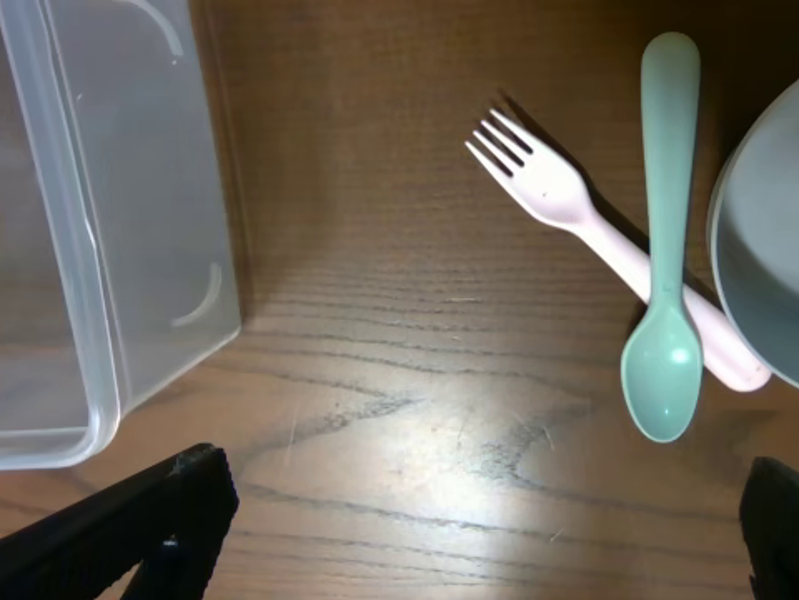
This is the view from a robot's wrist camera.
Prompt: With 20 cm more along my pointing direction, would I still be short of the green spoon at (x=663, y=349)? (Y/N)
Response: N

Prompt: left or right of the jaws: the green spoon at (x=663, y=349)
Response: right

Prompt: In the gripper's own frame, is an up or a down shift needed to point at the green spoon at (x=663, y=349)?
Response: down

